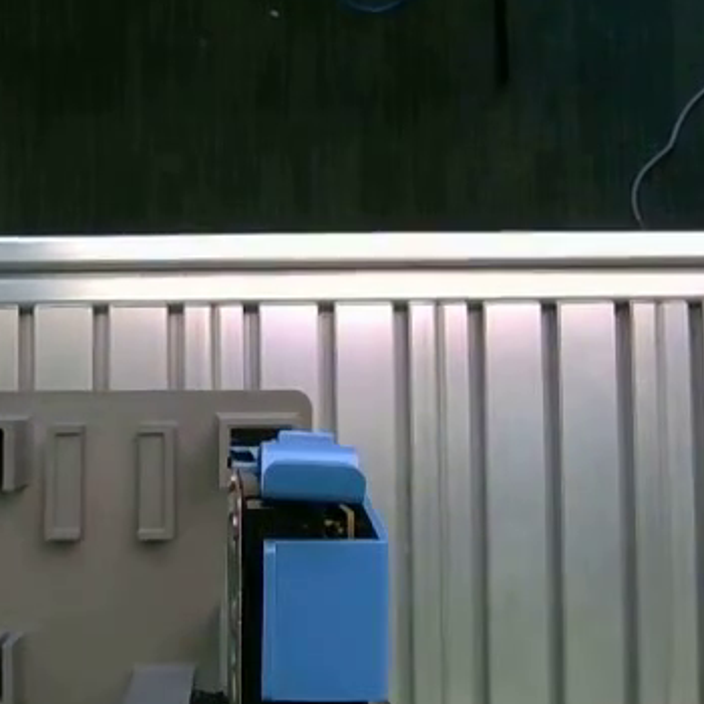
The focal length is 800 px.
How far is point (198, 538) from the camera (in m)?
0.407
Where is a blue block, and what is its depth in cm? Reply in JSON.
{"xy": [326, 626], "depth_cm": 11.9}
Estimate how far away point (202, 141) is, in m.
1.238
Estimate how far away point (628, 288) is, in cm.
42.1
